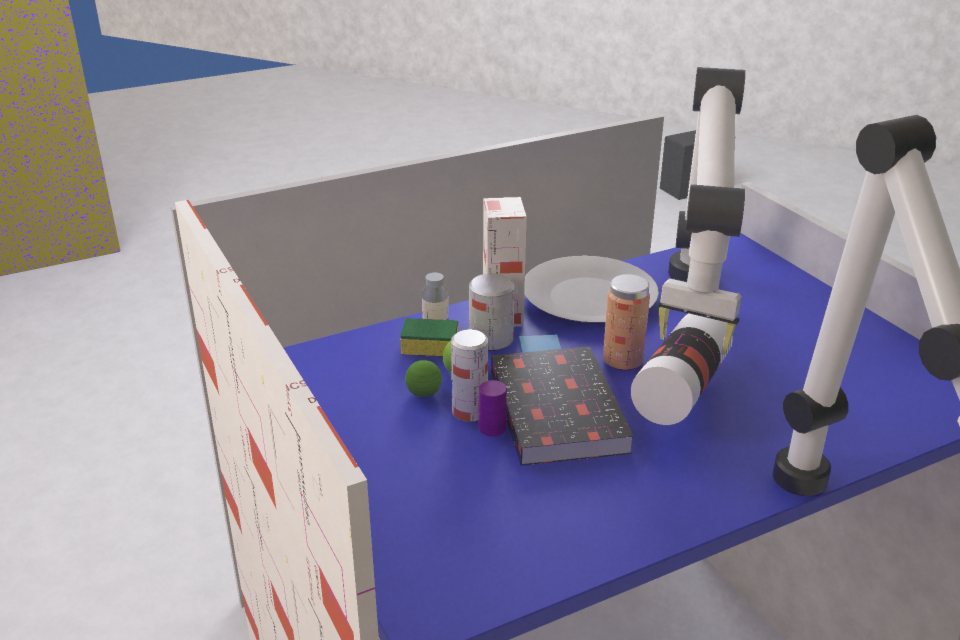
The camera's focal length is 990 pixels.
[request] How far does pixel x=638, y=329 lie from the point of view of this shot (meters)? Roughly is fine. Just the number.
[reply] 1.5
[request] What's the camera's distance to the tile at pixel x=539, y=343 (meters)? Roughly is fine. Just the number.
[reply] 1.6
[request] What's the z-distance of the can at pixel x=492, y=309 from the camera (meters)? Roughly is fine. Just the number.
[reply] 1.6
[request] what is distance of the bottle at pixel x=435, y=298 to the camera
Use meters. Roughly is fine. Just the number.
[reply] 1.7
